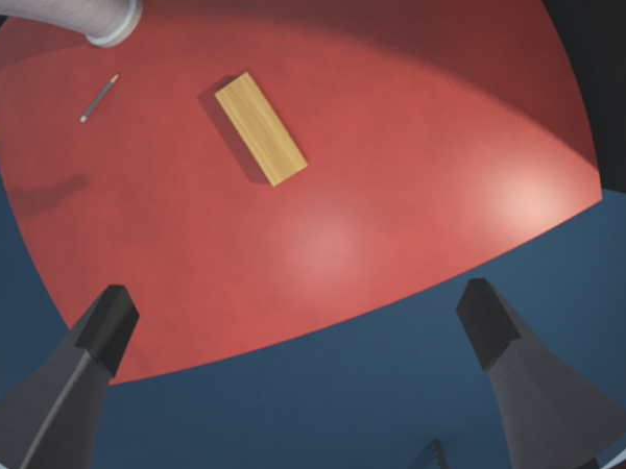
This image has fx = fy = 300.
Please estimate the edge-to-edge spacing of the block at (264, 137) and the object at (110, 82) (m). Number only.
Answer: 0.15
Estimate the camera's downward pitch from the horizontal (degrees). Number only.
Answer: 76
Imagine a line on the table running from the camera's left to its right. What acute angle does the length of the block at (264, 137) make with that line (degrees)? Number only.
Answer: 59
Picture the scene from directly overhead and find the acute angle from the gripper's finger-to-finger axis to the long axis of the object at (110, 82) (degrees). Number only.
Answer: 37
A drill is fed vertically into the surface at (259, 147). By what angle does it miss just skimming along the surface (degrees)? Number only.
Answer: 90
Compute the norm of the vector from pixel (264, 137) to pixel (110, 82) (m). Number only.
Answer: 0.23
